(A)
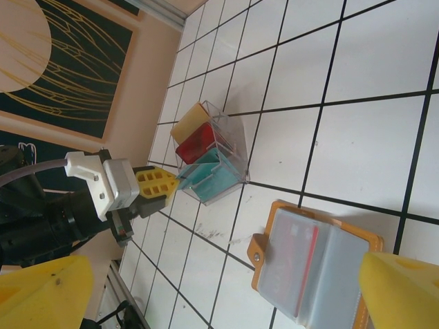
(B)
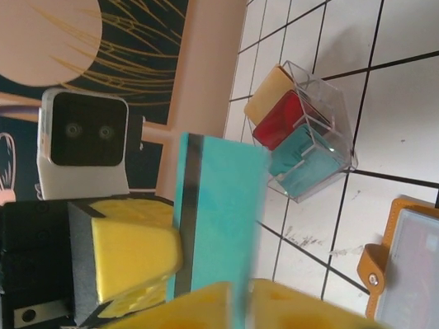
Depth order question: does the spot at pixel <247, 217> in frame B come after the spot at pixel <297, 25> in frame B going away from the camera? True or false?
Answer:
false
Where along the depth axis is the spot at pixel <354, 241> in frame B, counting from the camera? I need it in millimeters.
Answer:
Looking through the camera, the spot at pixel <354, 241> in frame B is about 293 millimetres away.
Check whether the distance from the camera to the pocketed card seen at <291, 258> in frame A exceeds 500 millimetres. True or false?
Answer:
false
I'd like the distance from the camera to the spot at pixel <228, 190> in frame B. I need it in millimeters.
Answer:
The distance from the camera to the spot at pixel <228, 190> in frame B is 104 millimetres.
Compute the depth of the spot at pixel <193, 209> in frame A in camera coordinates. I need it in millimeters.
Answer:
Measured from the camera, the spot at pixel <193, 209> in frame A is 469 millimetres away.
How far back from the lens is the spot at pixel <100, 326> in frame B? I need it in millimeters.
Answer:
The spot at pixel <100, 326> in frame B has a depth from the camera of 157 millimetres.
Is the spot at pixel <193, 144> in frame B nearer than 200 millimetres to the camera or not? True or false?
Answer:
true
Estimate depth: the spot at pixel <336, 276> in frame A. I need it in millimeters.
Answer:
Measured from the camera, the spot at pixel <336, 276> in frame A is 229 millimetres away.
